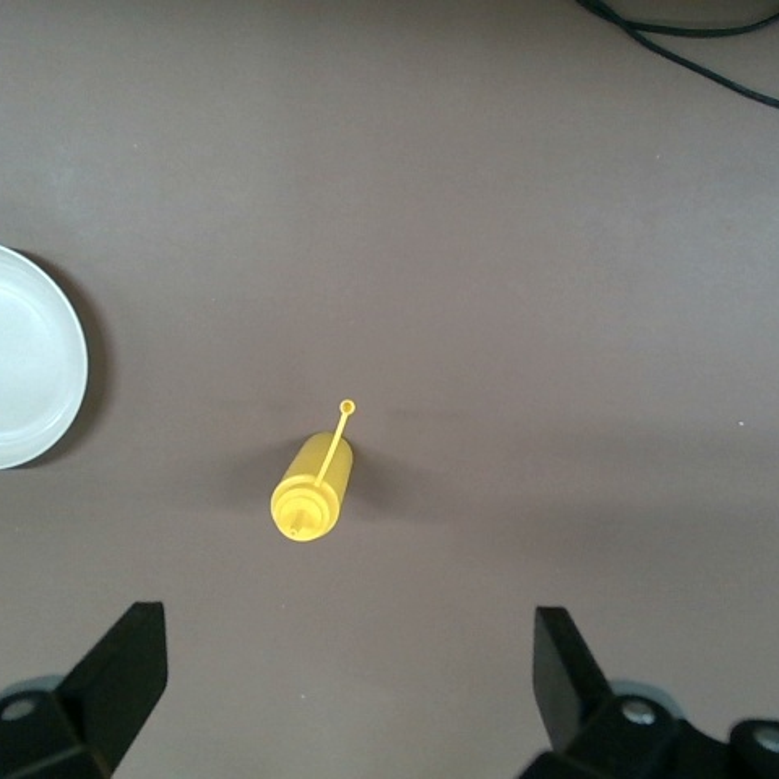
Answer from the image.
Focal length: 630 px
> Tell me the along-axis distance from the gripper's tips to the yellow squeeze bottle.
0.257 metres
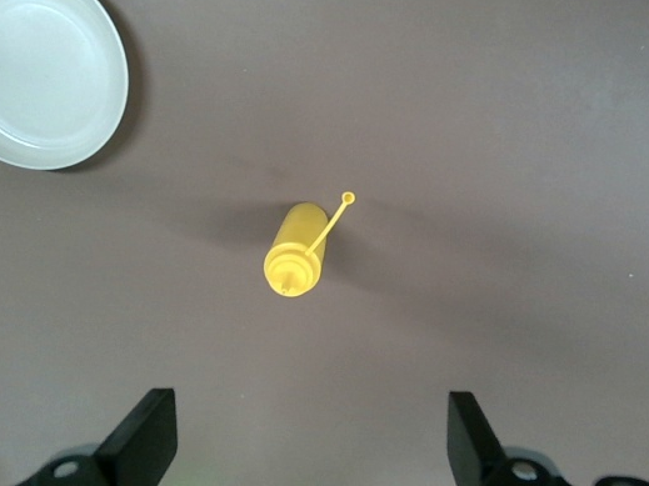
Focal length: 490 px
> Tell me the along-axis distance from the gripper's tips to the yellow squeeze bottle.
0.230 metres
